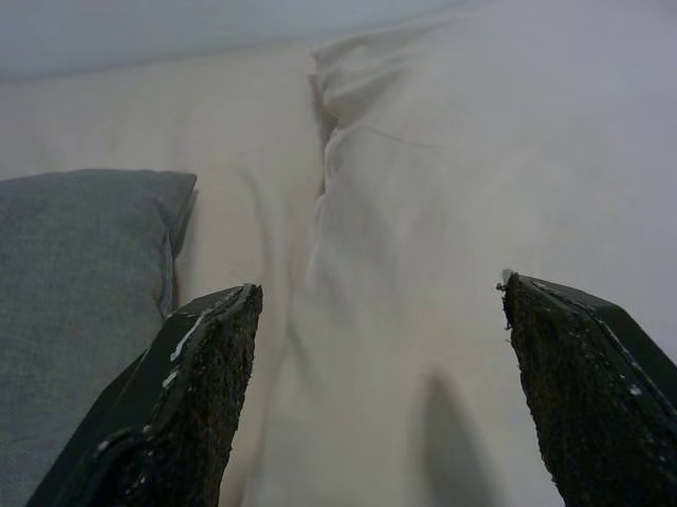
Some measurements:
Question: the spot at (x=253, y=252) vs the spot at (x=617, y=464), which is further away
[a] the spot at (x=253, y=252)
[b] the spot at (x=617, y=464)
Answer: [a]

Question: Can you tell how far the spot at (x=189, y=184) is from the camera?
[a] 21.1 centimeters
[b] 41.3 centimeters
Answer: [b]

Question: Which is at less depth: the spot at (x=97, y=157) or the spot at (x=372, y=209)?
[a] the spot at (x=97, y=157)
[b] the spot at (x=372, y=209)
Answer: [b]

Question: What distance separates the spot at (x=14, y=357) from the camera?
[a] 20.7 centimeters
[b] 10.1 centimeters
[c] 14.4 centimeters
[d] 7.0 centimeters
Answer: [a]

